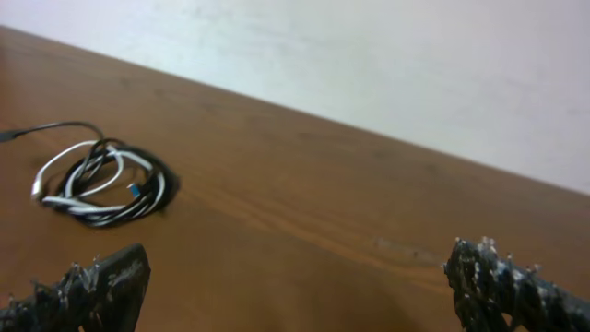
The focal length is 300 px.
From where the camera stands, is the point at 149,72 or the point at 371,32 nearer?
the point at 371,32

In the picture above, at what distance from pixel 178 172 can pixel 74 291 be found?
0.34m

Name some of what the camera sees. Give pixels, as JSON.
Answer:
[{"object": "cables", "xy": [101, 183]}]

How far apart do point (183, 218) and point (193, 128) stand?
0.20 metres

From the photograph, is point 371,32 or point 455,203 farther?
point 371,32

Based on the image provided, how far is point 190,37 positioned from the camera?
634 mm

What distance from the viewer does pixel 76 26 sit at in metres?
0.71

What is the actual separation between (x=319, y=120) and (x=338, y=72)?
98 mm

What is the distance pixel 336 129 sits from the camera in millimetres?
570

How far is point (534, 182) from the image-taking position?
52.3 cm

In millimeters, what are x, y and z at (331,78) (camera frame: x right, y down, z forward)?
(76, -167, 583)

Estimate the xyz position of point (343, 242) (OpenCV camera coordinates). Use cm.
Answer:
(5.6, 8.6, 33.0)

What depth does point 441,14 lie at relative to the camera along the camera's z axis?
0.48 m

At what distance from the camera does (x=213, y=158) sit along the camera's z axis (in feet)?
1.39

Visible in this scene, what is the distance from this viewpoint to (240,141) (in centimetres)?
47.6

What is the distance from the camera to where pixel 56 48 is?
69.8 centimetres

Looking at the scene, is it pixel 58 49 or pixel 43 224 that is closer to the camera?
pixel 43 224

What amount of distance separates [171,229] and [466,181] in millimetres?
449
